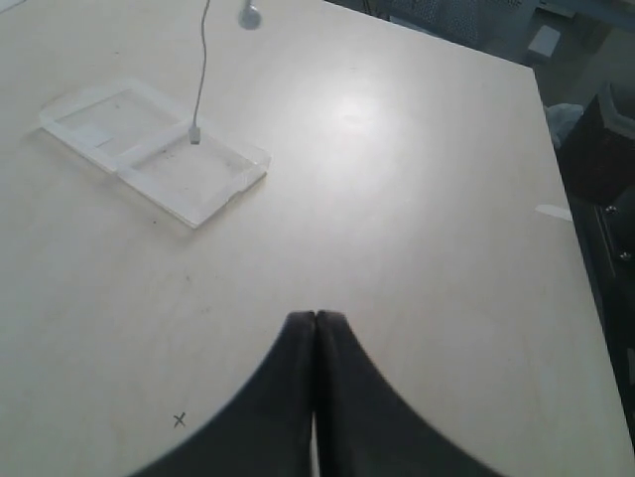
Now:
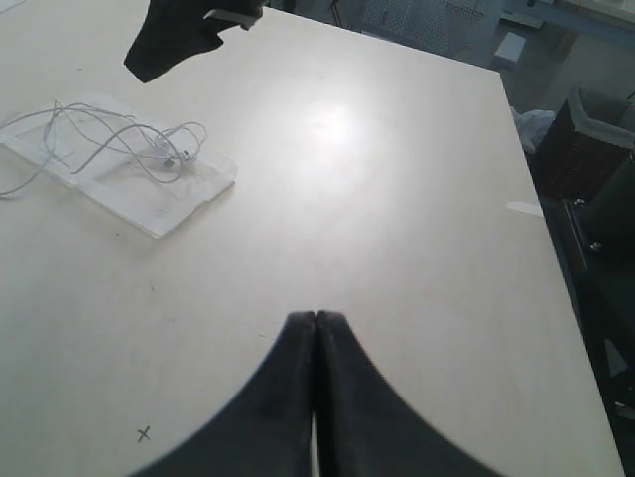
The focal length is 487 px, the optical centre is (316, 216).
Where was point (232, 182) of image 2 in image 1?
[264, 173]
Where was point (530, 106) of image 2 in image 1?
[558, 99]
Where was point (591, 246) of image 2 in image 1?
[621, 256]
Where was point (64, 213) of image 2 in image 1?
[104, 199]
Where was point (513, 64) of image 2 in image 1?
[546, 59]
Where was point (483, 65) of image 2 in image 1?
[516, 59]
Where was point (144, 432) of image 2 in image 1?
[179, 418]
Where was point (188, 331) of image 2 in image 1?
[220, 321]
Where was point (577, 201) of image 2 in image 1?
[609, 208]
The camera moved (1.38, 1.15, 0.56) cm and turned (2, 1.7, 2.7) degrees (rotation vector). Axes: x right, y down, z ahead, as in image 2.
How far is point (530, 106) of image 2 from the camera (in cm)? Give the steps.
In image 1: (558, 99)
Lens distortion: small
With the camera's turn undone = (558, 99) rotated by (-2, -1.7, -2.7) degrees = (533, 108)
Disparity in x = 533 - 530 = 3 px, too small to triangulate
Depth by eye ≈ 233.3 cm
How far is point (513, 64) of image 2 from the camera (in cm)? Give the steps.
In image 1: (546, 59)
Lens distortion: small
With the camera's turn undone = (546, 59) rotated by (-2, -1.7, -2.7) degrees = (519, 69)
Disparity in x = 519 - 513 = 6 px, too small to triangulate
Depth by eye ≈ 101.3 cm
